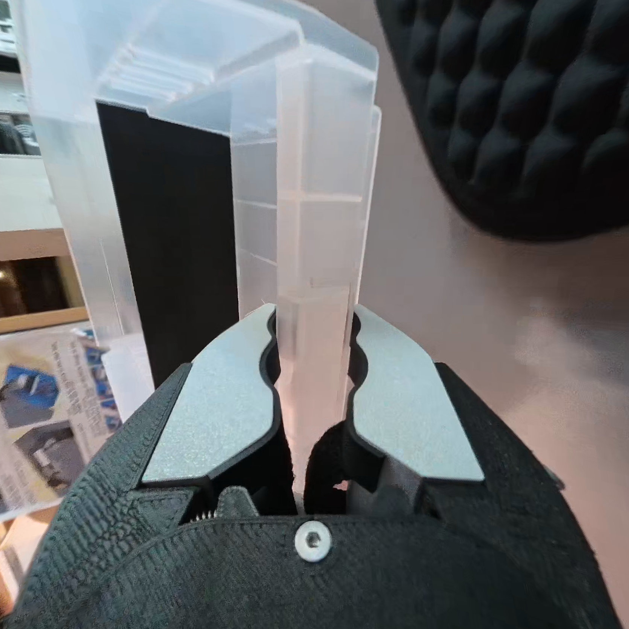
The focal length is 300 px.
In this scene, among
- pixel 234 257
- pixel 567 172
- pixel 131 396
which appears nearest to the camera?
pixel 567 172

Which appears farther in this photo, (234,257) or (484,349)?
(234,257)

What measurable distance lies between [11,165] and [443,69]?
514.7 centimetres

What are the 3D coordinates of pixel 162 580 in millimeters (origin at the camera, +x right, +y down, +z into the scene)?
(-23, 40, 43)

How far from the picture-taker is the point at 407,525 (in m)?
0.049

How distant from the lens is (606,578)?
4.35 inches

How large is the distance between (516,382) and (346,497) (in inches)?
3.51

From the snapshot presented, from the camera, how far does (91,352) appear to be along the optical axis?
0.467m

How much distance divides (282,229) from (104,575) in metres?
0.090

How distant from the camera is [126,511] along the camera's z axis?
0.055m

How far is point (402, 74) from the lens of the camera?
0.134m

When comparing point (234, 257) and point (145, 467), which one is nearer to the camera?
point (145, 467)

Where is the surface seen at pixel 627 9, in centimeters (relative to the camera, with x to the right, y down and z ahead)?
(7.3, -7.1, 7.5)

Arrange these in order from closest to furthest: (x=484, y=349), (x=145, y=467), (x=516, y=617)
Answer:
(x=516, y=617), (x=145, y=467), (x=484, y=349)

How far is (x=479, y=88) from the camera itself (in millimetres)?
106

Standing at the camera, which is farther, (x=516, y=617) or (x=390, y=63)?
(x=390, y=63)

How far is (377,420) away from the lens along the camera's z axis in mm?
73

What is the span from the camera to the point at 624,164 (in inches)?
3.15

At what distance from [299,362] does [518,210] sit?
91 mm

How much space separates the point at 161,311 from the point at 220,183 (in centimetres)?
9.7

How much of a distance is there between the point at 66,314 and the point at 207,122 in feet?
1.429

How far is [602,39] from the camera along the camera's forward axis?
3.14 inches

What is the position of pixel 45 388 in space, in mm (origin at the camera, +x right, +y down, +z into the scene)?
(-407, 114, 454)
